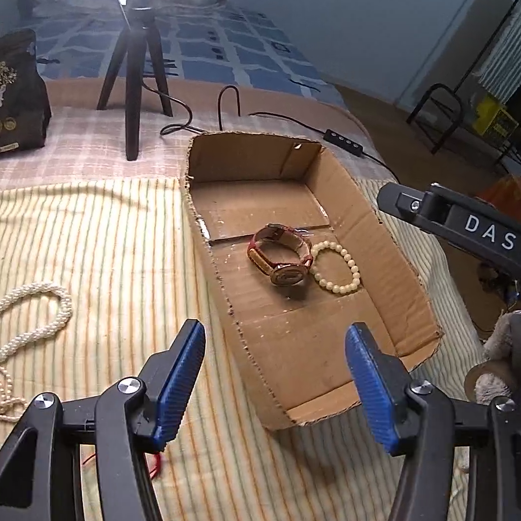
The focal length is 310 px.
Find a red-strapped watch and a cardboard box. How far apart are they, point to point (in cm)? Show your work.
Red-strapped watch: pixel (284, 273), depth ≈ 26.3 cm
Cardboard box: pixel (248, 182), depth ≈ 33.9 cm
Offset across the image ≈ 10.4 cm
Depth offset = 33.9 − 26.3 = 7.6 cm
Distance = √(offset across the image² + depth offset²) = √(10.4² + 7.6²) = 12.9 cm
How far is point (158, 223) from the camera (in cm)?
27.3
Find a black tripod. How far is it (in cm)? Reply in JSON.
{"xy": [142, 33], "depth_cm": 24.1}
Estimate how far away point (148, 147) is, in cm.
33.3
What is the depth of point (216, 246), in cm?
27.5
